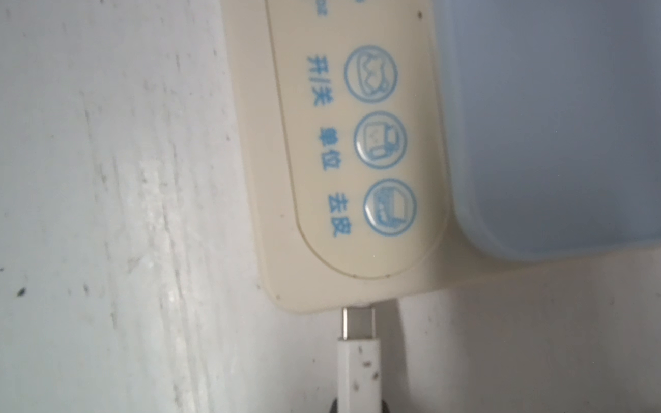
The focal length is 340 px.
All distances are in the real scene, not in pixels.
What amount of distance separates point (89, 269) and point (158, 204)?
0.078 feet

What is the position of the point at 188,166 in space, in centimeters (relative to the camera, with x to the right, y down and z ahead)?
(-3.8, -1.0, 9.7)

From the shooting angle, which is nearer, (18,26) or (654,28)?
(654,28)

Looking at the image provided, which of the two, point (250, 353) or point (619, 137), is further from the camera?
point (250, 353)

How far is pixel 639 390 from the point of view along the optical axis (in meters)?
0.10

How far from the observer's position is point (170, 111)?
3.83 inches

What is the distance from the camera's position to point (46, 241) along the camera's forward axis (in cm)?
9.6

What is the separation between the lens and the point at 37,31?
0.10 metres

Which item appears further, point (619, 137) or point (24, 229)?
point (24, 229)

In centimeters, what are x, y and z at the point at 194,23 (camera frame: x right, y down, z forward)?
(-3.6, -4.6, 9.9)

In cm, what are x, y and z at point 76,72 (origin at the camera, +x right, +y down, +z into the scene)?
(-6.6, -3.2, 9.8)

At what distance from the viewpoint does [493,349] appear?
9.6 centimetres

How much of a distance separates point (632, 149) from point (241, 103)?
8.8 centimetres

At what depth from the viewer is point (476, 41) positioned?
0.07 metres

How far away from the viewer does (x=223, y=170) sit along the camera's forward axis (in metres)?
0.10

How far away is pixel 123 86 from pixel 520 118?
0.327 feet

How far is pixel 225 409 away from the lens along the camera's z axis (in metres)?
0.09

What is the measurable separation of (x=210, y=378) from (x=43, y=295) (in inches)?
1.87

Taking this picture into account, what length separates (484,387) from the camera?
9.6 cm

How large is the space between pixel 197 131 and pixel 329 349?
6.7 cm

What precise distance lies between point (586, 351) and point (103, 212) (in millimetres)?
144
